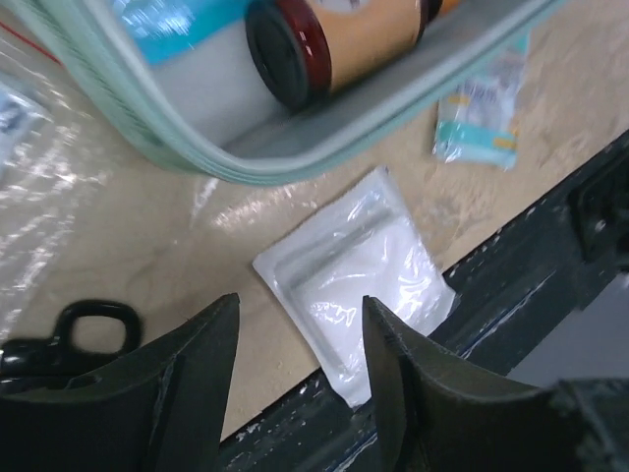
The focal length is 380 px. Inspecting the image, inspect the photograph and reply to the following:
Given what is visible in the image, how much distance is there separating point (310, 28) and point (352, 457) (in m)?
0.238

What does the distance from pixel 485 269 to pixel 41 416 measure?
279mm

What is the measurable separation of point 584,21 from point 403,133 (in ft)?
0.649

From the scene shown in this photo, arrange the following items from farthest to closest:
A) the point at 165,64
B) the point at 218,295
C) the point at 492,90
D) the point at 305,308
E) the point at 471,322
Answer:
1. the point at 471,322
2. the point at 492,90
3. the point at 305,308
4. the point at 218,295
5. the point at 165,64

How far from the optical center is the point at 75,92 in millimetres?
145

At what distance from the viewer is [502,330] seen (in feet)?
0.968

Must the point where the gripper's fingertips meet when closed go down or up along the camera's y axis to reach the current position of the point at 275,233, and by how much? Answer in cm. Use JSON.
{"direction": "up", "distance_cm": 2.7}

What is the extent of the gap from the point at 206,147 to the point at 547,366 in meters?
0.360

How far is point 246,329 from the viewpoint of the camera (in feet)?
0.644

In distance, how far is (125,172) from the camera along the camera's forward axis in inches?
6.19

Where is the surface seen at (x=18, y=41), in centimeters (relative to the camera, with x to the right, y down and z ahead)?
(-10.7, -7.0, 13.4)

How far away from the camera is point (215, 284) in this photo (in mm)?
184

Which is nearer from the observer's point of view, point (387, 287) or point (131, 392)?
point (131, 392)

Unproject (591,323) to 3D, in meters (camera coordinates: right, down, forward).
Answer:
(0.258, 0.080, 0.362)

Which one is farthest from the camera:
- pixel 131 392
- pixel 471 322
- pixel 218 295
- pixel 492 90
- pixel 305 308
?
pixel 471 322

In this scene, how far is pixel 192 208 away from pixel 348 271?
0.089 metres

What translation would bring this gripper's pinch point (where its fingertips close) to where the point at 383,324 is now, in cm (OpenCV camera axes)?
(2.6, 0.0, -3.9)

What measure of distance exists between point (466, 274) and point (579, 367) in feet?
0.657

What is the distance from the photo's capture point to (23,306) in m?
0.148

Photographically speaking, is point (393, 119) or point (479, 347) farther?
point (479, 347)

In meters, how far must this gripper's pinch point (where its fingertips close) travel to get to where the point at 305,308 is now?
0.059

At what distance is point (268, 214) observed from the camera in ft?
0.630

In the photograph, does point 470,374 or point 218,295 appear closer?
point 470,374

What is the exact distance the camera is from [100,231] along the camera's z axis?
0.514 ft

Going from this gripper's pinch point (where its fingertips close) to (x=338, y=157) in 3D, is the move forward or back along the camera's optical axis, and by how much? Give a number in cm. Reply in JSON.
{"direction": "back", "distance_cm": 3.6}

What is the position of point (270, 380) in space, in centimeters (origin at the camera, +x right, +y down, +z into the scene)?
(-2.7, 7.7, 20.8)

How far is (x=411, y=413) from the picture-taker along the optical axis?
0.243 feet
